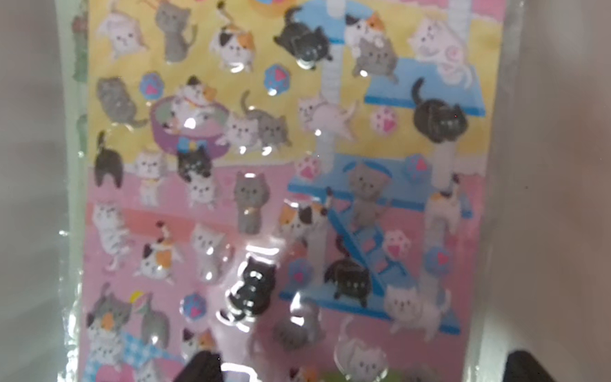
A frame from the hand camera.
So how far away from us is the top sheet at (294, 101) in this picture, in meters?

0.109

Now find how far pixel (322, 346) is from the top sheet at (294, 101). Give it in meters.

0.057

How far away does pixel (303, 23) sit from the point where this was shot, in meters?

0.104

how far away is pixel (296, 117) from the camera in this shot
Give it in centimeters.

11.0

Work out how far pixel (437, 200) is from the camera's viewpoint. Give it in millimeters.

106

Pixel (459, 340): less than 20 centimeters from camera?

yes

